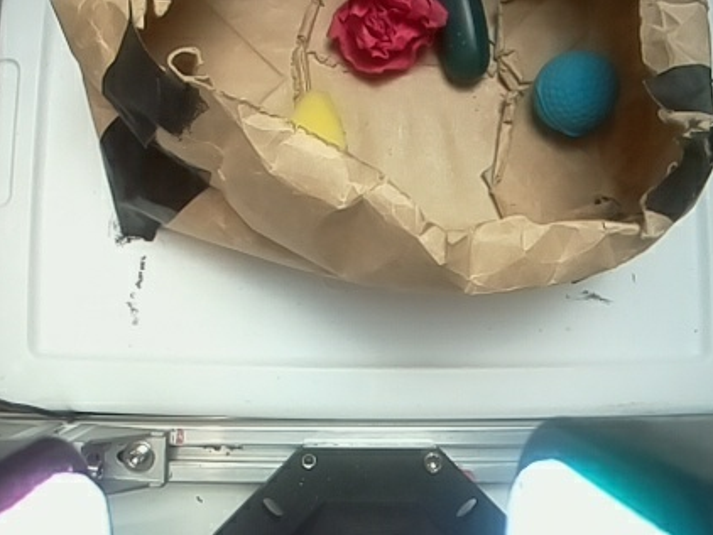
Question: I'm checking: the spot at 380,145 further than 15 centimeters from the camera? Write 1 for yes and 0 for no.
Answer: 1

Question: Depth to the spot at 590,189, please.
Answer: About 29.7 centimeters.

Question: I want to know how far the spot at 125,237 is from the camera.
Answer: About 29.6 centimeters.

